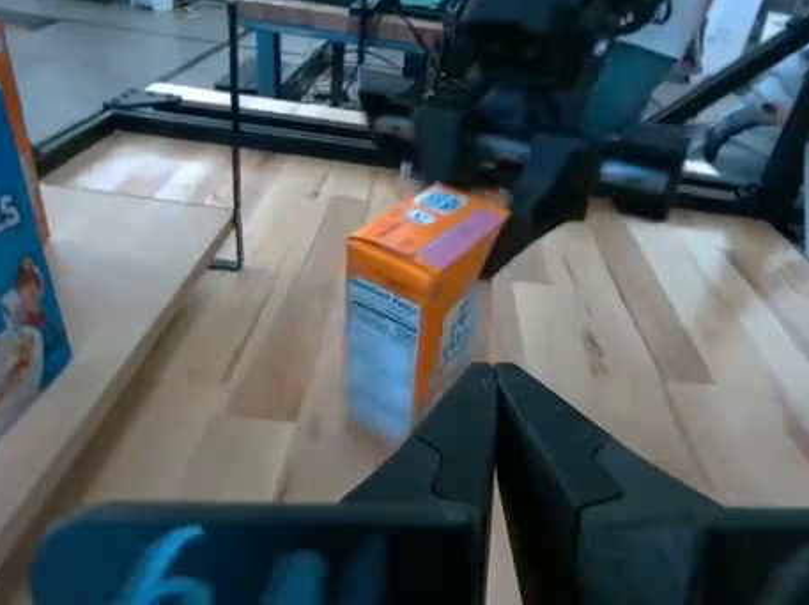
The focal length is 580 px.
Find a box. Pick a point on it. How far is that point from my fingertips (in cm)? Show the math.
Where the fingertips would meet: at (499, 391), depth ≈ 11.0 cm
Box: at (415, 313), depth ≈ 24.0 cm
Forward = object depth − fingertip depth = 24.0 − 11.0 = 13.0 cm
Right of the fingertips ≈ -2.3 cm
Down from the fingertips ≈ -1.0 cm
Total distance = √(forward² + right² + down²) = √(13.0² + (-2.3)² + (-1.0)²) = 13.2 cm
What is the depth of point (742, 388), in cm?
38.8
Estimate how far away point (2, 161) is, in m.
0.197
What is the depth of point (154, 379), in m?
0.320
